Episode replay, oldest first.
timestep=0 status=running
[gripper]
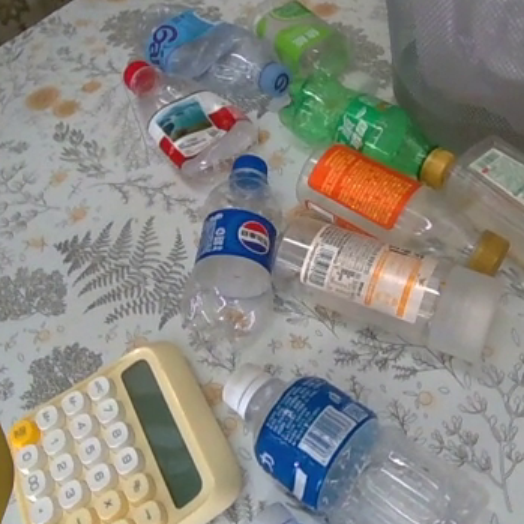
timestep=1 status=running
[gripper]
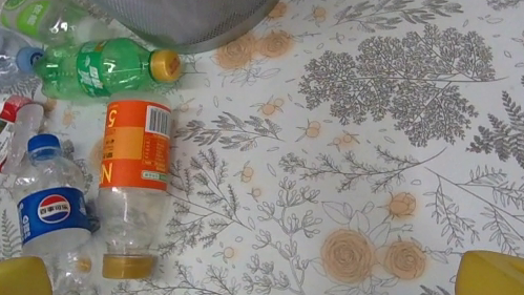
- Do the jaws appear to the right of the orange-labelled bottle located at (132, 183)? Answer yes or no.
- Yes.
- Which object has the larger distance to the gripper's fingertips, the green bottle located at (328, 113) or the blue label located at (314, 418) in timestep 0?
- The green bottle.
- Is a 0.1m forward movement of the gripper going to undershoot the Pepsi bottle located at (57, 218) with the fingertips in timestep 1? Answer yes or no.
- Yes.
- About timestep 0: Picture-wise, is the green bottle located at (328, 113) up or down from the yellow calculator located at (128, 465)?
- Up.
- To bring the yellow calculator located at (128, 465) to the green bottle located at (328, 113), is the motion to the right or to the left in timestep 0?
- Right.
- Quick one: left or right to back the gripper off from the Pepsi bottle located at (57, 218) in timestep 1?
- Right.
